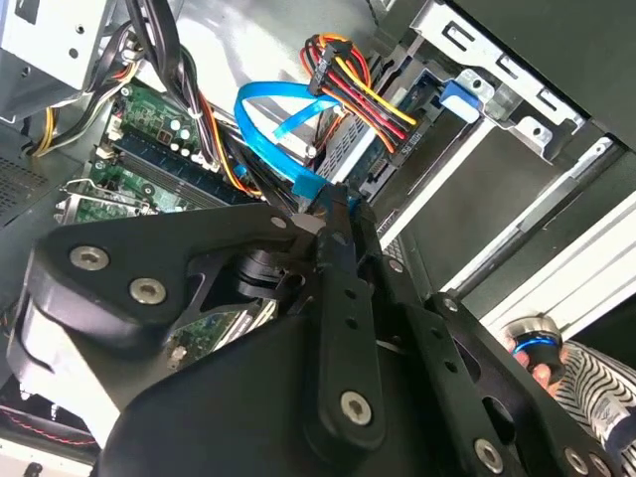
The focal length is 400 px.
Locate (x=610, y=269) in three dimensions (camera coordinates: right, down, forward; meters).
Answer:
(0.307, 0.035, 0.407)

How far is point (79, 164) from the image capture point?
0.342 meters

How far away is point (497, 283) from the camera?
0.196m

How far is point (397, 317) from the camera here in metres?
0.102

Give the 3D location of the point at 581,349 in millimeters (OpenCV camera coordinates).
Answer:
(451, 191, 662)

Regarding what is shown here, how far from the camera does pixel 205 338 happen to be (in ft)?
1.447

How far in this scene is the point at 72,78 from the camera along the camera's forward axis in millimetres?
156

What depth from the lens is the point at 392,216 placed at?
201 millimetres

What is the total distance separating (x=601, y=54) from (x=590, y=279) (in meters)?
0.354

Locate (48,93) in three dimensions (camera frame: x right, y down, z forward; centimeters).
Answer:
(-14.0, -7.5, 20.3)

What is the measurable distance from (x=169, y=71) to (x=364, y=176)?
12.8 centimetres

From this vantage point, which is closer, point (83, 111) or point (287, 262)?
point (287, 262)

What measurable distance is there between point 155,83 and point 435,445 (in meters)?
0.316

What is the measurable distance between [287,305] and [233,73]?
25.7 centimetres

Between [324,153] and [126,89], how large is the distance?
0.547 feet

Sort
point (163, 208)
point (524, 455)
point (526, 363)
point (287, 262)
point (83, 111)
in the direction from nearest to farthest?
point (524, 455), point (287, 262), point (83, 111), point (163, 208), point (526, 363)

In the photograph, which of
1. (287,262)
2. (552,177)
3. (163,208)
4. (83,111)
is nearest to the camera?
(287,262)

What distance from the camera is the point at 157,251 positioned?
0.080 meters

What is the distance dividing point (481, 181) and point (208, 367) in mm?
239

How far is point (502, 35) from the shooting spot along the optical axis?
0.445ft

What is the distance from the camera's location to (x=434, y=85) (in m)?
0.167

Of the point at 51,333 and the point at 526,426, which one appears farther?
the point at 526,426

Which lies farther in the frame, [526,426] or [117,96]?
[117,96]
